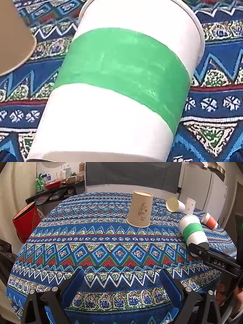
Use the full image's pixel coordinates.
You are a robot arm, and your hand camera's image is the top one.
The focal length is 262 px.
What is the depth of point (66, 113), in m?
0.093
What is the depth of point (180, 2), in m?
0.123
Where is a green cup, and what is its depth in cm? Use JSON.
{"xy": [120, 86], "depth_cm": 9.5}
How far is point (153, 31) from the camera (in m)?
0.110
